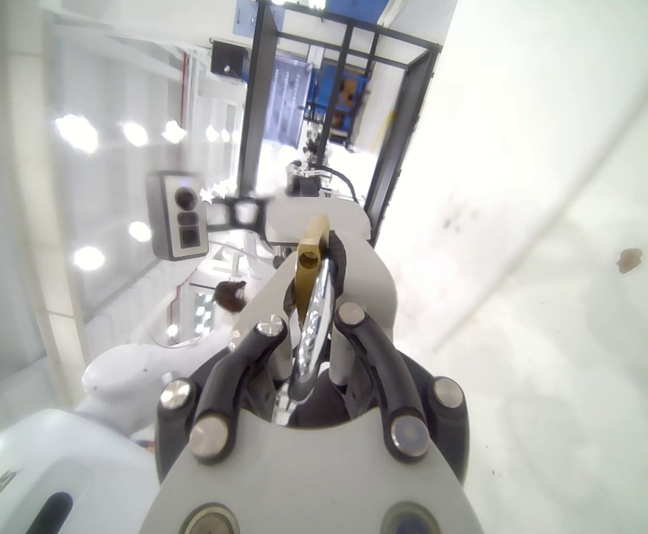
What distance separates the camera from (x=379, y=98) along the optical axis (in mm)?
3561

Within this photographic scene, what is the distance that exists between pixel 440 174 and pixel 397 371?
1.162 ft

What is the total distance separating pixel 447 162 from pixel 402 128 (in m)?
1.067

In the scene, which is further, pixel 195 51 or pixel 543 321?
pixel 195 51

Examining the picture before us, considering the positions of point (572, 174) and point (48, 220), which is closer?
point (572, 174)

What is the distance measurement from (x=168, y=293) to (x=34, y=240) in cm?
252.9

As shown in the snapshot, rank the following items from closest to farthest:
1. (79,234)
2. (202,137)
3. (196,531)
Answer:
1. (196,531)
2. (79,234)
3. (202,137)

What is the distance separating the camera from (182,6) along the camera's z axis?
313.2 centimetres

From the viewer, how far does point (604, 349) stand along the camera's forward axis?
0.460ft

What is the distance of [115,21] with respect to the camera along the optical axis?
307.0 cm

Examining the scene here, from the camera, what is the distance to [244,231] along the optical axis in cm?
25.7

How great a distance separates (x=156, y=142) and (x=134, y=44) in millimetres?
1514

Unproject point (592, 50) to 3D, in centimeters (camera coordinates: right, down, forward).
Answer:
(19.2, -15.4, 16.4)

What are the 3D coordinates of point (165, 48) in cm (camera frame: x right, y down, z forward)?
(-261.8, -362.7, 399.0)

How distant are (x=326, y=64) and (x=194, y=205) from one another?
13.747 ft

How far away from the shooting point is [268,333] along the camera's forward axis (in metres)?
0.080

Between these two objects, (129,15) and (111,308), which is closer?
(129,15)

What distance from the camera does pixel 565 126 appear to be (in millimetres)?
184

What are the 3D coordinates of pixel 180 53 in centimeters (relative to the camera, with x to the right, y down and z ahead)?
(-248.9, -369.7, 421.0)

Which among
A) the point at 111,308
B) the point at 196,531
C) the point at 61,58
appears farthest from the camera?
the point at 111,308

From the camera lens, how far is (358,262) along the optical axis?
111 mm

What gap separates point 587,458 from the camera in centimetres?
13.6

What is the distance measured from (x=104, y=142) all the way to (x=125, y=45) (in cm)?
144.9
